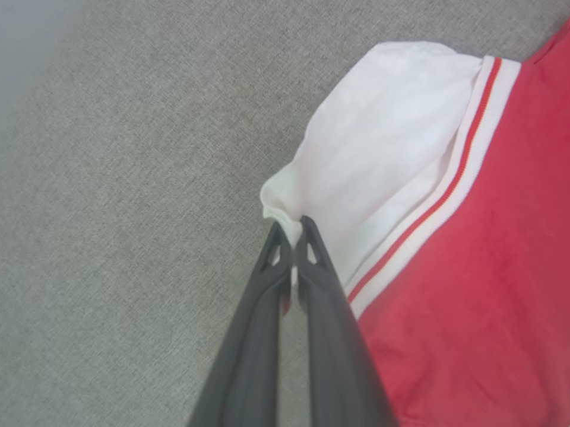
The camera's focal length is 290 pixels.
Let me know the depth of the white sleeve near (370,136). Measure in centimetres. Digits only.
15.2
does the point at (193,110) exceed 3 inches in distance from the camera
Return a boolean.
True
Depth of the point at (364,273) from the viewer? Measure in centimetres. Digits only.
15.5
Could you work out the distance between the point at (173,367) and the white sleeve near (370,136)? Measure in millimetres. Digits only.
169
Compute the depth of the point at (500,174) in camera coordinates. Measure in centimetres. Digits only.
15.0
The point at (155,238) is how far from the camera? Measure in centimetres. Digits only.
16.9
